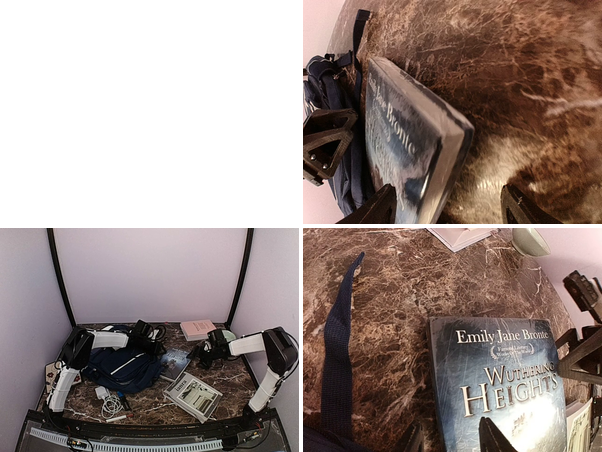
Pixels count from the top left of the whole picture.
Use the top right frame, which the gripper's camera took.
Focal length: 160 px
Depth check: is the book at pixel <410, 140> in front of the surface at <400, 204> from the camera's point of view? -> yes
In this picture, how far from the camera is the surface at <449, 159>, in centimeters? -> 6.8
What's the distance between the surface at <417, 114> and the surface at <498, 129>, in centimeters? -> 5.2
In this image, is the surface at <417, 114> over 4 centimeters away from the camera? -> yes
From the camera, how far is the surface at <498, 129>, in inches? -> 3.7
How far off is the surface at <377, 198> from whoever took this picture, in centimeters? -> 7.3
